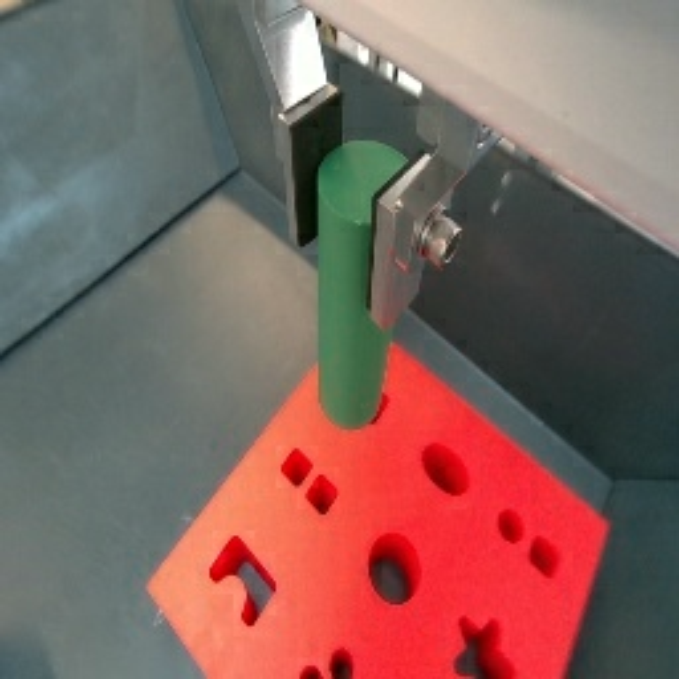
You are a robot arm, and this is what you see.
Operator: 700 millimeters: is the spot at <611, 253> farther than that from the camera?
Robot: no
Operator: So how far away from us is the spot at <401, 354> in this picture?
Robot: roughly 358 millimeters
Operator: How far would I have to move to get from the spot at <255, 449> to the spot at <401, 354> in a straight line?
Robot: roughly 137 millimeters
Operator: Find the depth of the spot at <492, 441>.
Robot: roughly 323 millimeters
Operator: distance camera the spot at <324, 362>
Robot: roughly 185 millimeters
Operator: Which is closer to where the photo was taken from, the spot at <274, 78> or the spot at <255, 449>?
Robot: the spot at <274, 78>
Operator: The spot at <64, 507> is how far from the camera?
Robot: roughly 345 millimeters
